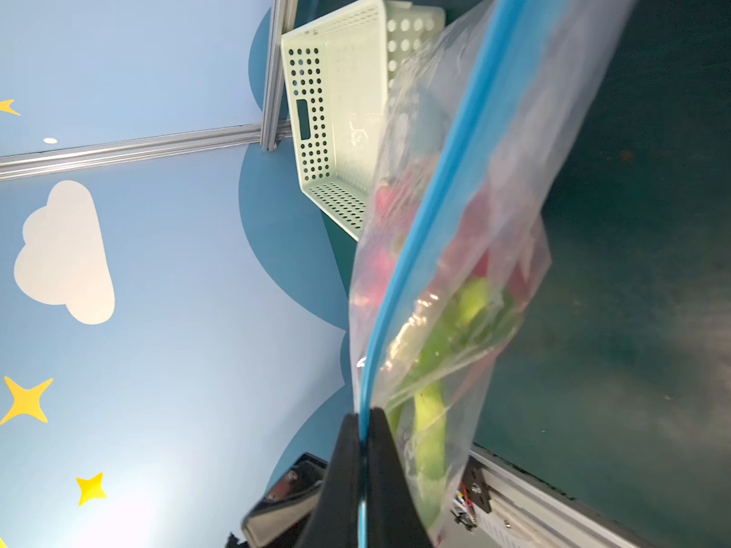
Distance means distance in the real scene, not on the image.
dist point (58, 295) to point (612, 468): 0.919 metres.
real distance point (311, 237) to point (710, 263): 0.740 metres.
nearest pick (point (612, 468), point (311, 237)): Point (612, 468).
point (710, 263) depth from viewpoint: 0.189 metres.
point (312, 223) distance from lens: 0.839 metres.
